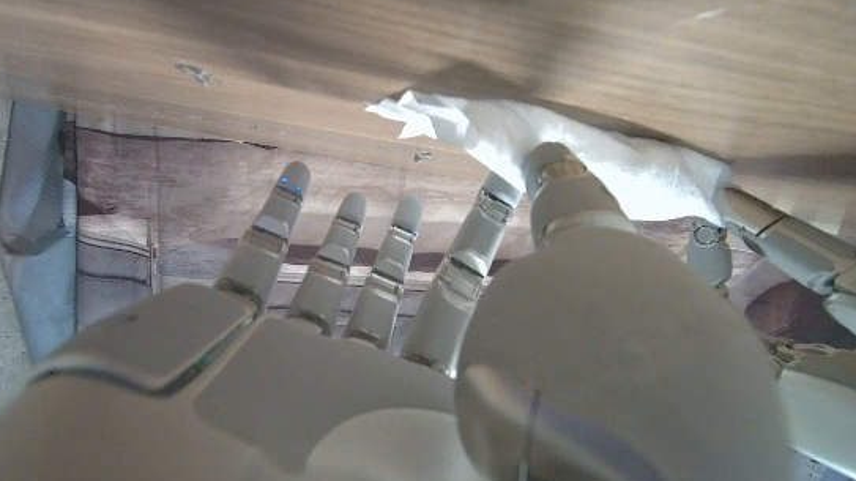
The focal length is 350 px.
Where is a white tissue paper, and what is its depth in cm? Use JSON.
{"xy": [664, 180], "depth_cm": 15.4}
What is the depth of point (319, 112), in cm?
24.3
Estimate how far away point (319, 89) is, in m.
0.178
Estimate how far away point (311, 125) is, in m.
0.309
